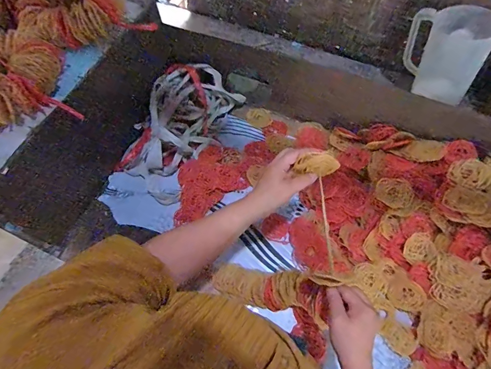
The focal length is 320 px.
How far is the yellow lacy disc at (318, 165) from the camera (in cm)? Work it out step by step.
Endpoints: (290, 168), (340, 165)
Physical size ≈ 7.6 cm
Apparent size = √((340 - 290)² + (168 - 165)²) = 50 px
Distance from the camera = focal length · physical size / apparent size = 320 · 7.6 / 50 = 48.6 cm
